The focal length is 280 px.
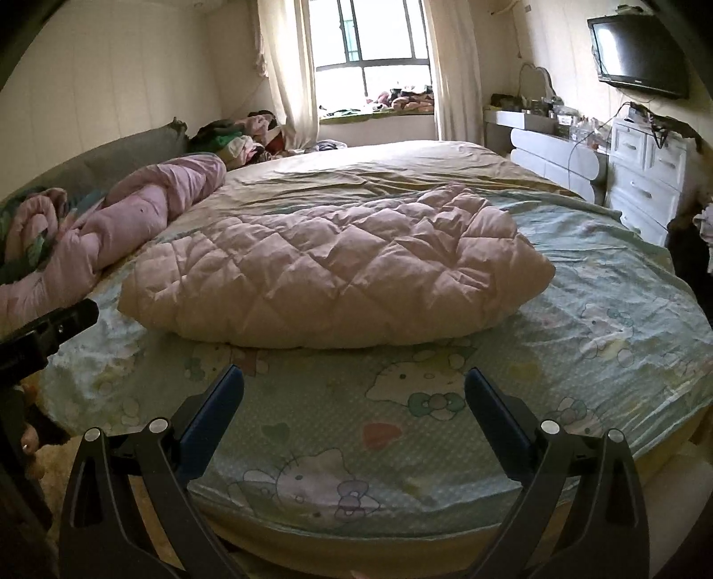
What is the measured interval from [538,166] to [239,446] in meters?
2.20

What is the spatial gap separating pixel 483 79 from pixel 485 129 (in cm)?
59.5

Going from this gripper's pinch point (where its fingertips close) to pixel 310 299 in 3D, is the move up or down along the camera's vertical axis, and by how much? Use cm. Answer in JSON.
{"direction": "up", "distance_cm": 3.0}

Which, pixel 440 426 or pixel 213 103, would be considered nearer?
pixel 440 426

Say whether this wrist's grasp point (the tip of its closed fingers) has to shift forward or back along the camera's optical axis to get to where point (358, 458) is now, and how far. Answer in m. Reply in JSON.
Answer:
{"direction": "forward", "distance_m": 0.065}

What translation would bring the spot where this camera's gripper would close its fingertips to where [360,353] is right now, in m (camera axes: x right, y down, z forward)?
(0.006, 0.029, 0.159)

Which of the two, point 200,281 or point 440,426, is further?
point 200,281

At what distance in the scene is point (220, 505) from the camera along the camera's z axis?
161 millimetres

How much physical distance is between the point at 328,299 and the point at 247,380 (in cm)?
12.9

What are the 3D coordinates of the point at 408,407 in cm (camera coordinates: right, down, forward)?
(4.9, 10.3, 22.7)

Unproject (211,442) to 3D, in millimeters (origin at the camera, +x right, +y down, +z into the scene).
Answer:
(-49, 51, 74)

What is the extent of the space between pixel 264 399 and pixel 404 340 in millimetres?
154

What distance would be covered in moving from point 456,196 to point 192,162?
124.9 cm

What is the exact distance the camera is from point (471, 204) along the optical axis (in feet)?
1.19

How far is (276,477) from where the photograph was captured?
7.32 inches

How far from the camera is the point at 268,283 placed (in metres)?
0.28

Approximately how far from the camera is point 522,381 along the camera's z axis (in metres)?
0.22

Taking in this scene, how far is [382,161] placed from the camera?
3.590ft

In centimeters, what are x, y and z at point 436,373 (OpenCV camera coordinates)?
(8.1, 7.9, 25.3)

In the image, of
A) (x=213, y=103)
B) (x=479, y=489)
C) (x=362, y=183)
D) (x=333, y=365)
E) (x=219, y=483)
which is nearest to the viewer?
(x=479, y=489)

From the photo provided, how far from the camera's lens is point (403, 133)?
2488mm

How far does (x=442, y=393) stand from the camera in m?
0.23

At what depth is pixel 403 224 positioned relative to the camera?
1.088ft

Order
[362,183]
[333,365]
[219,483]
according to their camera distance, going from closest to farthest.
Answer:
[219,483], [333,365], [362,183]

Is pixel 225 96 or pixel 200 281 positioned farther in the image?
pixel 225 96

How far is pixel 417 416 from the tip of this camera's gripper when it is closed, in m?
0.13

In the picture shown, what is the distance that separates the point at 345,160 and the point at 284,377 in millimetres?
1211
